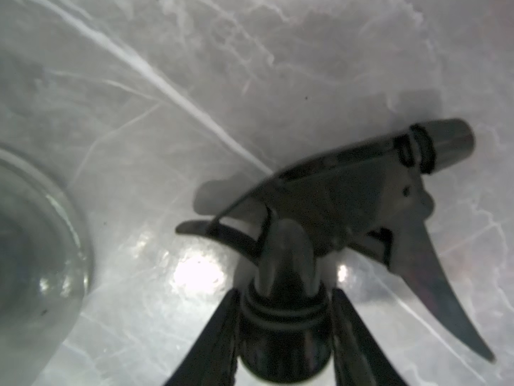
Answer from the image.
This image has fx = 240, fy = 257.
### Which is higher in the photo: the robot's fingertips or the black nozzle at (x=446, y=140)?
The black nozzle at (x=446, y=140).

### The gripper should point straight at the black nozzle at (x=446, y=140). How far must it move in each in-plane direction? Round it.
Right by 5cm, up by 6cm.

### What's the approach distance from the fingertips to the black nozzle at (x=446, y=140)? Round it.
1cm.

